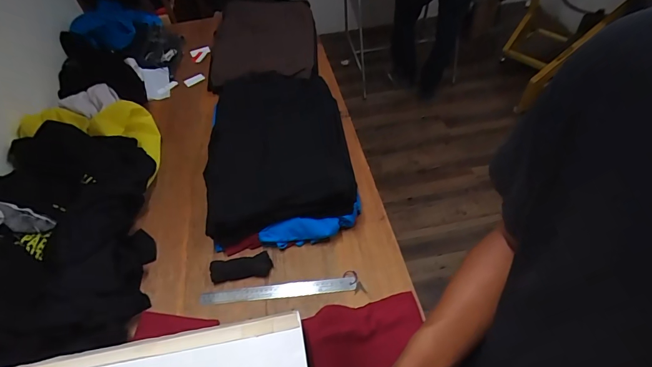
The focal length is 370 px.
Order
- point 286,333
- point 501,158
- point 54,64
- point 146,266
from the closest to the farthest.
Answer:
1. point 501,158
2. point 286,333
3. point 146,266
4. point 54,64

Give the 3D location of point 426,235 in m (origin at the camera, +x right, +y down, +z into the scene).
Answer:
(0.467, 0.241, 1.715)

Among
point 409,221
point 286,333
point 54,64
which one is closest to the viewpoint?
point 286,333

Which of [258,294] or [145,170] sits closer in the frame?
[258,294]

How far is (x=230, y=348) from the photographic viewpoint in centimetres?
54.7

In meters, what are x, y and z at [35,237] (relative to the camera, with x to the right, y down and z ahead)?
(-0.603, 0.112, 0.769)

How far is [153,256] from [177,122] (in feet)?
1.520

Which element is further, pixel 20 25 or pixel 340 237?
pixel 20 25

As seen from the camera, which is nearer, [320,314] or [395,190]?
[320,314]

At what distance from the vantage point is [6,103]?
1.037 metres

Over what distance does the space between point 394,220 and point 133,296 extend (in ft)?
4.040

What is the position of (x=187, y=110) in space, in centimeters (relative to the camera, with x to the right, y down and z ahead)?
(-44.2, -23.3, 117.8)

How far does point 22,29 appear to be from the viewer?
1108 millimetres

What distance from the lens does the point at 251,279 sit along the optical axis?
2.593 feet

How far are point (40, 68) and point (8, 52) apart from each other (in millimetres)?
136

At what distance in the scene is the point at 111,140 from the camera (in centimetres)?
97.9

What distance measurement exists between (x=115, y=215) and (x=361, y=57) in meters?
2.027

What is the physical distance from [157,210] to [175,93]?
47.9 centimetres

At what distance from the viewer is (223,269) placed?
0.795m

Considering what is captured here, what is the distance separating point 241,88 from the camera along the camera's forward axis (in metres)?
1.068

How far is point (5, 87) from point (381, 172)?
59.75 inches

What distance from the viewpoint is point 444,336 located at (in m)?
0.398

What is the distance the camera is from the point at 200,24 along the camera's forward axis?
1.439m
